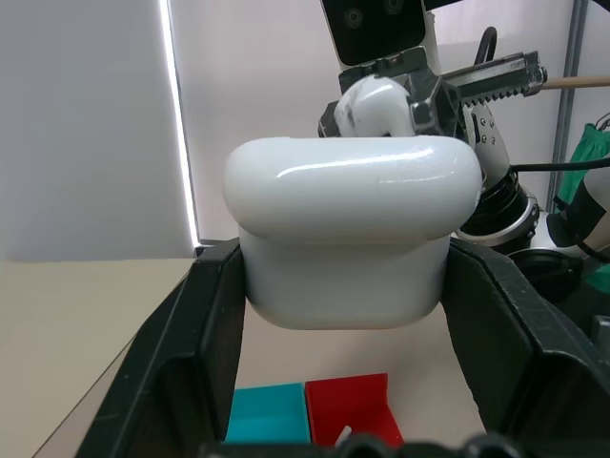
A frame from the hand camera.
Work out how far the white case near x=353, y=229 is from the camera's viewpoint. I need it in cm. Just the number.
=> 7.5
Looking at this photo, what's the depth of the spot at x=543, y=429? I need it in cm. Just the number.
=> 6.2
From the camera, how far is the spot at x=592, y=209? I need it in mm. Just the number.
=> 295
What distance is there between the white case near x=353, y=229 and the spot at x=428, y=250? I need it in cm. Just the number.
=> 2.1
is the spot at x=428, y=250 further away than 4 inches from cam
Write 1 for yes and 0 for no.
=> 0
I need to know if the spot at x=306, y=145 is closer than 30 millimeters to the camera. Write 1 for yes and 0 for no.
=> 0
